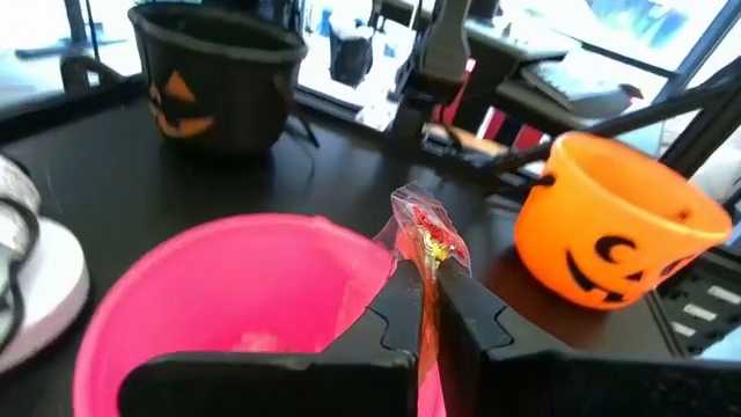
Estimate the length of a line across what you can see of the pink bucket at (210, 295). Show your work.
Actual size ≈ 13.8 cm
Edge pixels: (81, 345), (383, 249)
Size in the image = sqrt((383 - 81)^2 + (345 - 249)^2) = 317 px
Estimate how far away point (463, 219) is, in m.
0.477
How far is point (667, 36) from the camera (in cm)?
266.9
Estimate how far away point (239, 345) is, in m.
0.232
